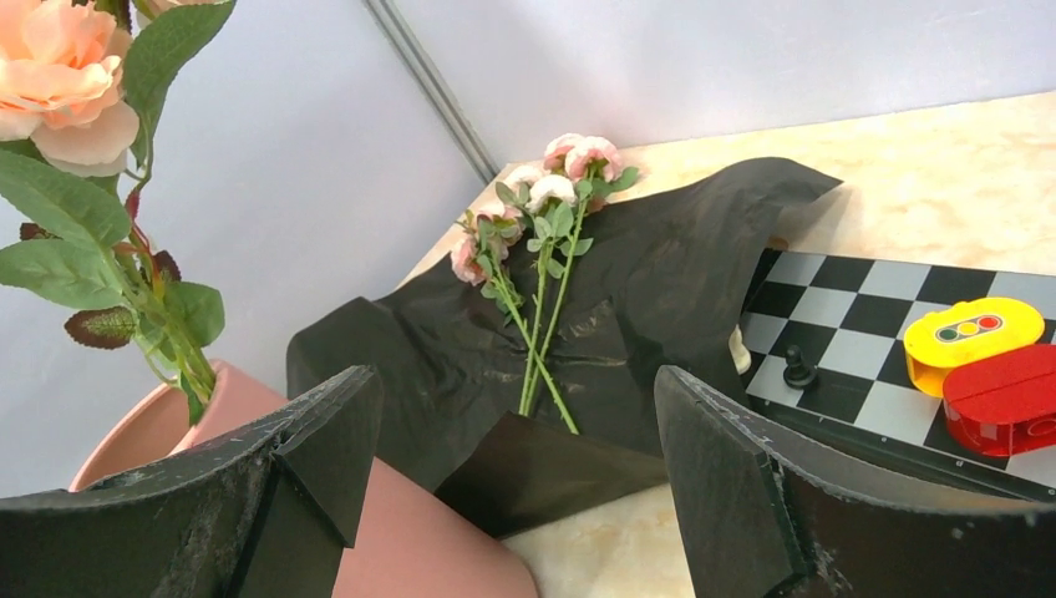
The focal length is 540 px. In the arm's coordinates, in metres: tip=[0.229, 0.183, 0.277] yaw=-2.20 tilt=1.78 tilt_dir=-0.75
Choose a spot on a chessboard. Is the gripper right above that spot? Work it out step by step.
Chessboard: pixel (829, 304)
Where the gripper would land: below the image
Offset right in the image: about 0.139 m
Offset up in the image: about 0.209 m
Image right, in the arm's axes = (cos(yaw), sin(yaw)) = (cos(-2.20), sin(-2.20)) = (-0.589, -0.808)
Image up, in the arm's axes = (-sin(yaw), cos(yaw)) = (0.808, -0.589)
Move = offset right * image right + offset up * image up = 0.139 * (-0.589, -0.808) + 0.209 * (0.808, -0.589) = (0.087, -0.235) m
Target = tip + move = (0.229, 0.183) + (0.087, -0.235) = (0.316, -0.052) m
Distance to move = sqrt(0.087^2 + (-0.235)^2) = 0.251 m
Lined up (within 0.02 m)? 0.251 >= 0.02, so no
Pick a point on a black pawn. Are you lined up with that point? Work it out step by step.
Black pawn: pixel (801, 373)
Where the gripper would land: below the image
Offset right in the image: about 0.096 m
Offset up in the image: about 0.150 m
Image right, in the arm's axes = (cos(yaw), sin(yaw)) = (cos(-2.20), sin(-2.20)) = (-0.589, -0.808)
Image up, in the arm's axes = (-sin(yaw), cos(yaw)) = (0.808, -0.589)
Move = offset right * image right + offset up * image up = 0.096 * (-0.589, -0.808) + 0.150 * (0.808, -0.589) = (0.065, -0.166) m
Target = tip + move = (0.229, 0.183) + (0.065, -0.166) = (0.294, 0.017) m
Distance to move = sqrt(0.065^2 + (-0.166)^2) = 0.178 m
Lined up (within 0.02 m)? 0.178 >= 0.02, so no
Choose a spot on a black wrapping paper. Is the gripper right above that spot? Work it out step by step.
Black wrapping paper: pixel (661, 274)
Where the gripper would land: below the image
Offset right in the image: about 0.033 m
Offset up in the image: about 0.313 m
Image right, in the arm's axes = (cos(yaw), sin(yaw)) = (cos(-2.20), sin(-2.20)) = (-0.589, -0.808)
Image up, in the arm's axes = (-sin(yaw), cos(yaw)) = (0.808, -0.589)
Move = offset right * image right + offset up * image up = 0.033 * (-0.589, -0.808) + 0.313 * (0.808, -0.589) = (0.233, -0.211) m
Target = tip + move = (0.229, 0.183) + (0.233, -0.211) = (0.462, -0.028) m
Distance to move = sqrt(0.233^2 + (-0.211)^2) = 0.314 m
Lined up (within 0.02 m)? 0.314 >= 0.02, so no
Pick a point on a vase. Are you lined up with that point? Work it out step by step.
Vase: pixel (424, 555)
Where the gripper would land: below the image
Offset right in the image: about -0.136 m
Offset up in the image: about 0.051 m
Image right, in the arm's axes = (cos(yaw), sin(yaw)) = (cos(-2.20), sin(-2.20)) = (-0.589, -0.808)
Image up, in the arm's axes = (-sin(yaw), cos(yaw)) = (0.808, -0.589)
Move = offset right * image right + offset up * image up = -0.136 * (-0.589, -0.808) + 0.051 * (0.808, -0.589) = (0.121, 0.080) m
Target = tip + move = (0.229, 0.183) + (0.121, 0.080) = (0.350, 0.263) m
Distance to move = sqrt(0.121^2 + 0.080^2) = 0.145 m
Lined up (within 0.02 m)? 0.145 >= 0.02, so no
